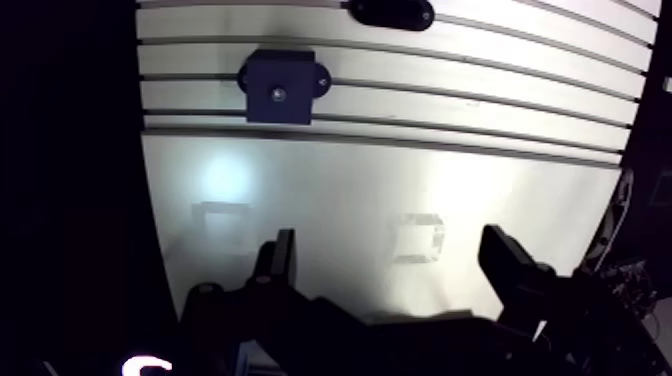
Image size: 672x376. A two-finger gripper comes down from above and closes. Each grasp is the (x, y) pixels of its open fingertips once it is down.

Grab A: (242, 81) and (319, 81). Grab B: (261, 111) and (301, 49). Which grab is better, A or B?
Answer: A

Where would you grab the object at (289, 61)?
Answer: [[243, 84], [319, 88]]

